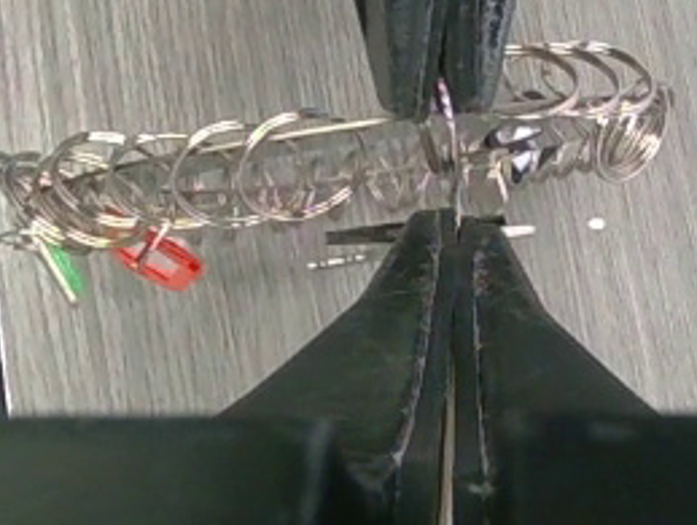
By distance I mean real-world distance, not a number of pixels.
dist pixel (20, 63) to pixel (30, 100): 0.012 metres
pixel (203, 92) → pixel (82, 195) length: 0.131 metres
further back: pixel (512, 327) or pixel (20, 63): pixel (20, 63)
pixel (324, 57) z distance from camera: 0.335 metres
pixel (203, 92) depth value: 0.326 metres
